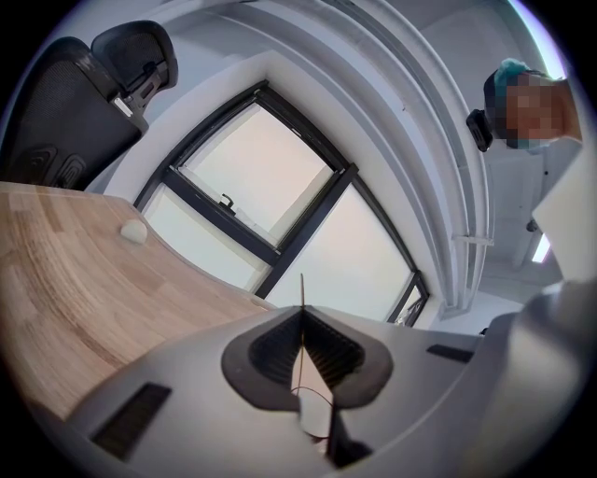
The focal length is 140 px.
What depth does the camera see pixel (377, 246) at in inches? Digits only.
48.2

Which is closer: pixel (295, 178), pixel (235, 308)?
pixel (235, 308)

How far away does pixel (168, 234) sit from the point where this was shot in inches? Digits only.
24.2

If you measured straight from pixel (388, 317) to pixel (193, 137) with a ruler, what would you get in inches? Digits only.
94.7

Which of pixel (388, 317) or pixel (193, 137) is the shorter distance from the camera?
pixel (193, 137)

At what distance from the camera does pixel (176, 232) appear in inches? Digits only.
25.0

